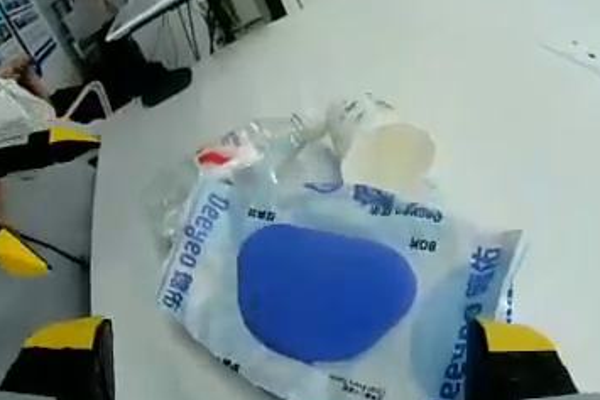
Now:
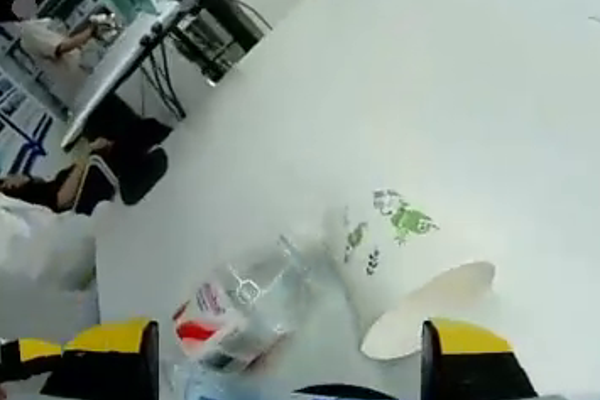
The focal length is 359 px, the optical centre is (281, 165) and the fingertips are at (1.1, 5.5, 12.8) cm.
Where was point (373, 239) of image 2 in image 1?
[361, 107]
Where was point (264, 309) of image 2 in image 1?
[270, 153]
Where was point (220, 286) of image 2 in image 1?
[244, 132]
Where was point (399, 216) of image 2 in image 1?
[379, 102]
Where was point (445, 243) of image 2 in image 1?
[404, 118]
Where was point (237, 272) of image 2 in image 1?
[258, 127]
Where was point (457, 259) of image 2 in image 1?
[410, 122]
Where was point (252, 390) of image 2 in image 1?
[254, 190]
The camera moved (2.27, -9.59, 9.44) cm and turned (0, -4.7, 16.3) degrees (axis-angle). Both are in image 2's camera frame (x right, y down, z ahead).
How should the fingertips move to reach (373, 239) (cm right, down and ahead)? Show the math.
Match in image 1: (361, 107)
Lens distortion: small
With the camera's turn undone = (361, 107) rotated by (0, 4.7, -16.3) degrees = (372, 81)
Parallax in y = 81 - 239 = -158 px
Pixels from centre = 81 - 165 = -84 px
Depth = (focal length * move down - pixels from centre * move ahead) / parallax = (359 * (-9.59) - (-84) * 9.44) / (-158) = (-3442.81 - (-792.96)) / (-158) = -2649.85 / (-158) = 16.8 cm
Right of the camera ≈ 4.5 cm
Down from the camera ≈ 3.6 cm
From the fingertips = (right, down, depth) - fingertips = (4.5, 3.6, 16.8) - (1.1, 5.5, 12.8) = (3.4, -1.9, 4.0) cm
Between the fingers? no
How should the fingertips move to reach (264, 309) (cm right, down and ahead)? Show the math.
Match in image 1: (270, 153)
Lens distortion: small
With the camera's turn undone = (270, 153) rotated by (0, 4.7, -16.3) degrees = (296, 152)
Parallax in y = 152 - 309 = -157 px
Pixels from centre = 152 - 165 = -13 px
Depth = (focal length * move down - pixels from centre * move ahead) / parallax = (359 * (-9.59) - (-13) * 9.44) / (-157) = (-3442.81 - (-122.72)) / (-157) = -3320.09 / (-157) = 21.1 cm
Right of the camera ≈ -1.0 cm
Down from the camera ≈ 9.0 cm
From the fingertips = (right, down, depth) - fingertips = (-1.0, 9.0, 21.1) - (1.1, 5.5, 12.8) = (-2.1, 3.5, 8.3) cm
Between the fingers? no
